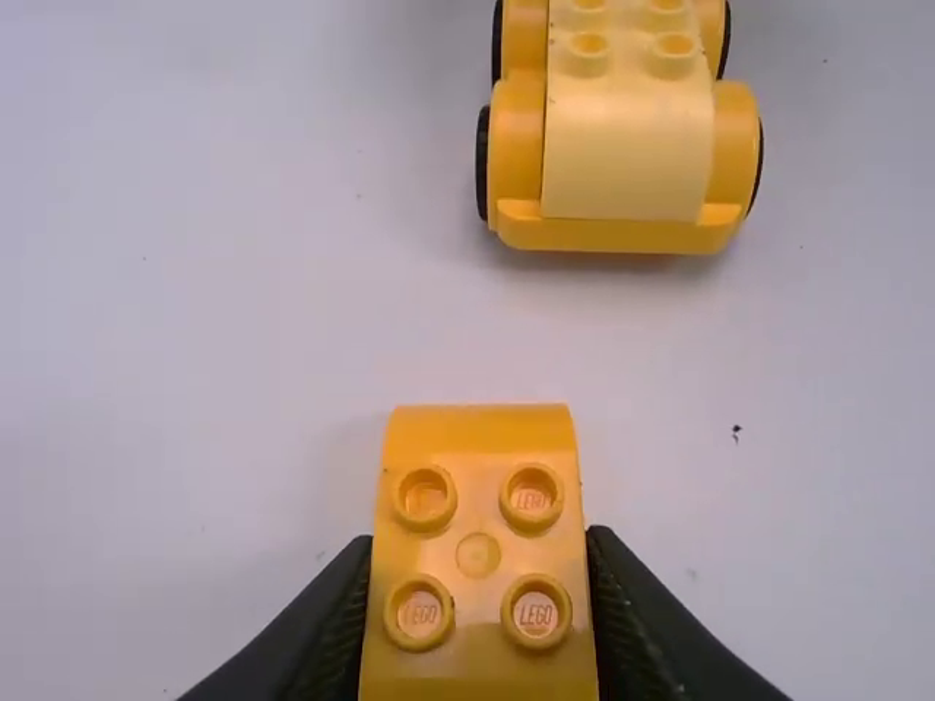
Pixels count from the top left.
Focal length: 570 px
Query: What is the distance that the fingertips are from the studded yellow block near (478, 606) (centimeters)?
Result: 1.4 cm
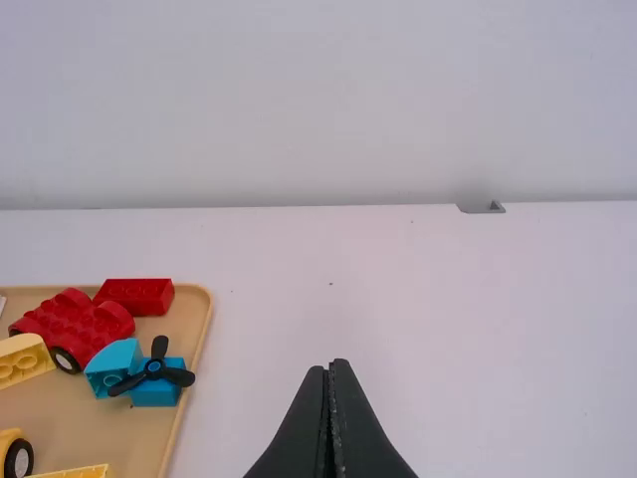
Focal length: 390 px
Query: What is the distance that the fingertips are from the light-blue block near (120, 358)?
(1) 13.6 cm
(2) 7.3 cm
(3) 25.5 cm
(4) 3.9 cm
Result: (3) 25.5 cm
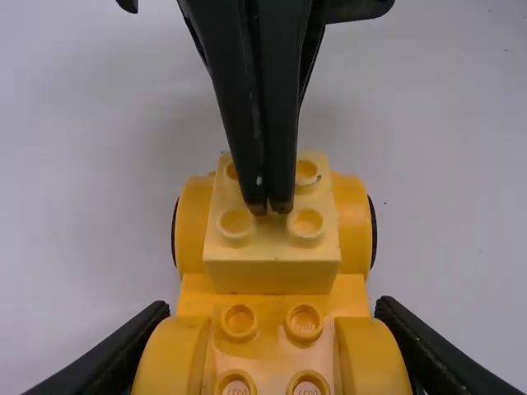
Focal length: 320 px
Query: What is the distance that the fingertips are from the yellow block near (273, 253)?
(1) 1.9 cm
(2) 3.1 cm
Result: (2) 3.1 cm
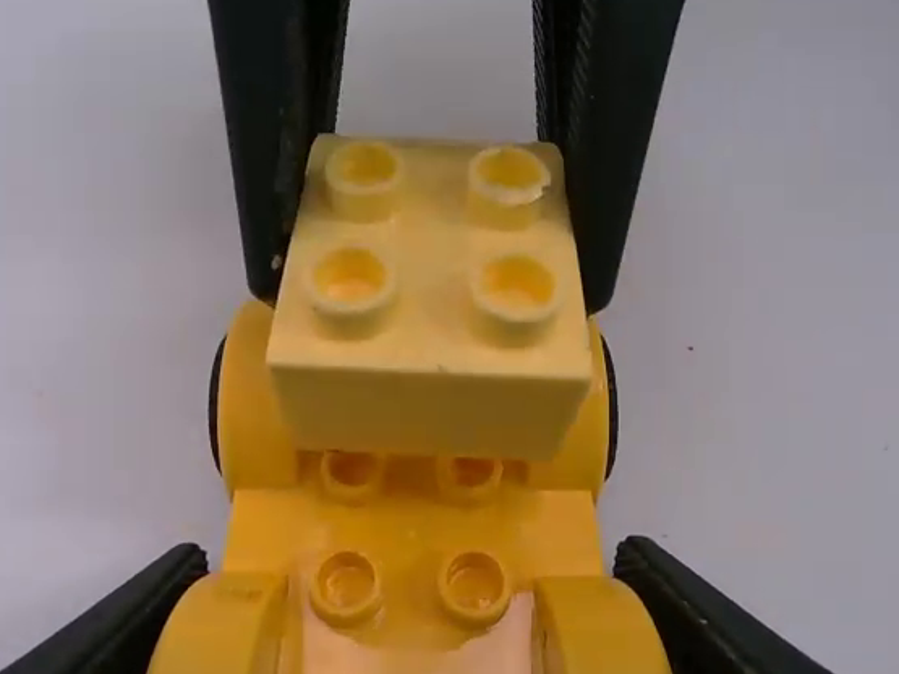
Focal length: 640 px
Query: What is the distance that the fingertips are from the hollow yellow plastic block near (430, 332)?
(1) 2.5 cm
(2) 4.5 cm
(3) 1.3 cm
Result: (2) 4.5 cm
